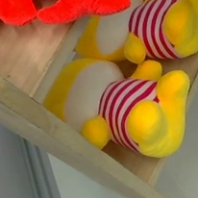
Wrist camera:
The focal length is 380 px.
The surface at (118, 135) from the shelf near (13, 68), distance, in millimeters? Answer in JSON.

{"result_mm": 155}

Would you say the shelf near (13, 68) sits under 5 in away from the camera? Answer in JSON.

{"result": false}

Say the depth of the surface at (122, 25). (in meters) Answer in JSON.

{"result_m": 0.449}

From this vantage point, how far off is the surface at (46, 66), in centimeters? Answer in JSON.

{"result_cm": 27.0}

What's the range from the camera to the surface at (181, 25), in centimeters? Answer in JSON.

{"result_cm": 41.5}

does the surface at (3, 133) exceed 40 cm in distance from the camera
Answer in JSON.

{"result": true}

